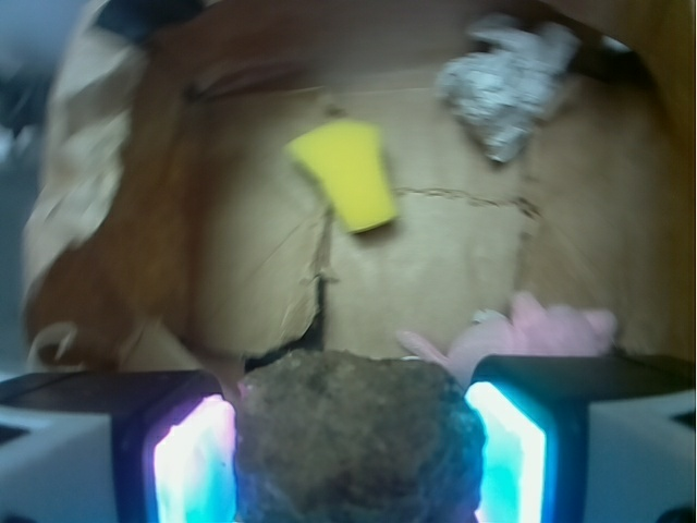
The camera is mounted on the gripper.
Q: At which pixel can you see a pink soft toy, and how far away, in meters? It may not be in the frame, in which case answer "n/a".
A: (534, 333), 0.148 metres
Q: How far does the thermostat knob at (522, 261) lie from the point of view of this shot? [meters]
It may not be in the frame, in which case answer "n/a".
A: n/a
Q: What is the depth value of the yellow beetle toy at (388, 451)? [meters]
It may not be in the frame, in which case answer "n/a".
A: n/a
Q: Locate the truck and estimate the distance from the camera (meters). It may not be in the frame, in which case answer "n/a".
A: n/a
